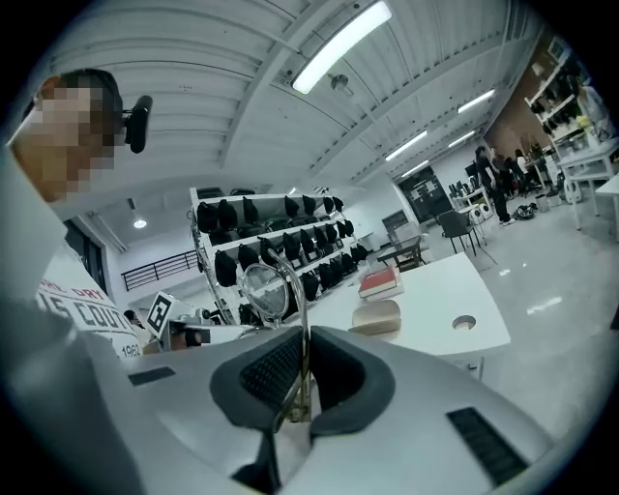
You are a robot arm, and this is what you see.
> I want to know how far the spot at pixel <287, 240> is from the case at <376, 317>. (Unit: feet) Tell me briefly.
About 3.3 ft, straight-line.
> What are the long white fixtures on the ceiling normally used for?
Lighting the room
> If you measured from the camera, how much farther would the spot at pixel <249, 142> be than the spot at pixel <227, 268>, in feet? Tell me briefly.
2.6 ft farther.
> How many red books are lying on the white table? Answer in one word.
One
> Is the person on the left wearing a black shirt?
No, the person on the left is wearing a white shirt.
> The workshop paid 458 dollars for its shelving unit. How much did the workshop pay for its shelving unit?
458 dollars
